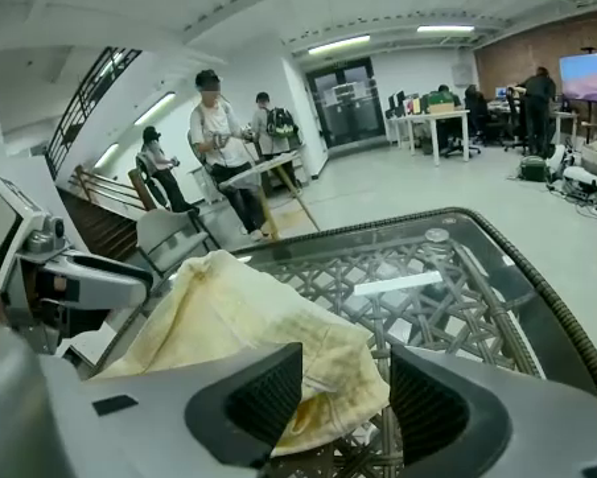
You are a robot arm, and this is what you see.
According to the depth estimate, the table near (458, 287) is 0.15 metres from the camera.
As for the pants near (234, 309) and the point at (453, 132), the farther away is the point at (453, 132).
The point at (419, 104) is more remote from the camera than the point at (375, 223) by 2.07 metres.
